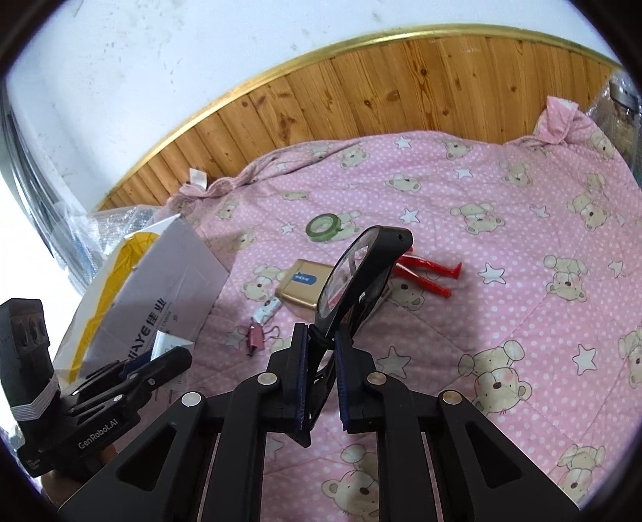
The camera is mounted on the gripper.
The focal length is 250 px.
* **lens-to-point at (x=129, y=212) distance:** 72.2 centimetres.
* **distance the pink binder clip at (x=257, y=341) to the point at (x=253, y=131):** 43.7 centimetres.
* **the point at (x=294, y=75) distance from the point at (x=303, y=111):** 7.9 centimetres.
